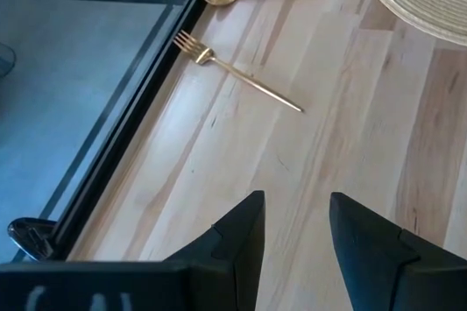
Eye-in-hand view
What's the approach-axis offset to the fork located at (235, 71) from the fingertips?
27.4 cm

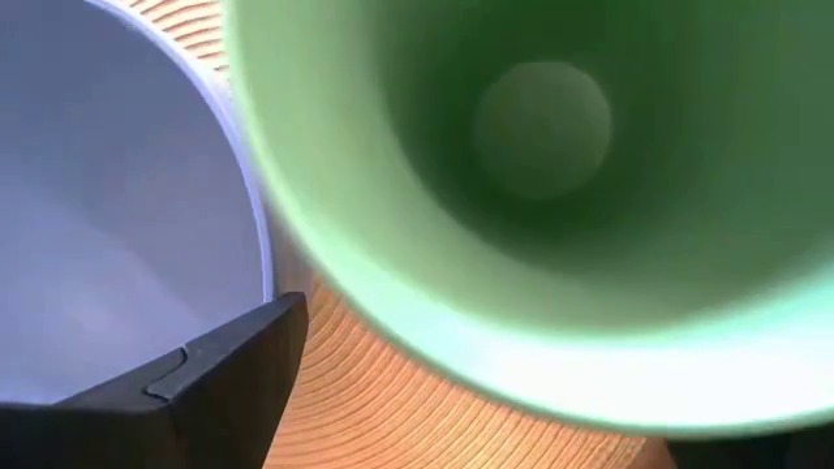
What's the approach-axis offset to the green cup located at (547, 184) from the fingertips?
5.5 cm

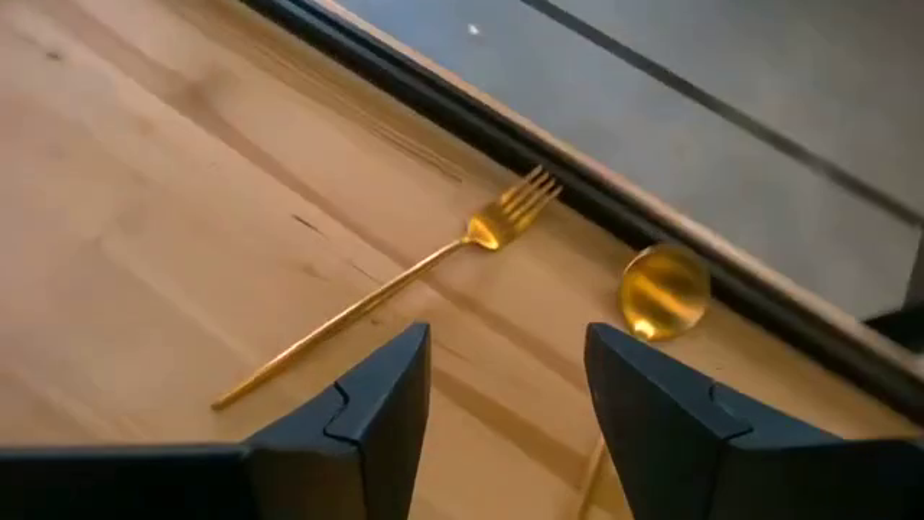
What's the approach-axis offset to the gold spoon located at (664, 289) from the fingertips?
14.7 cm

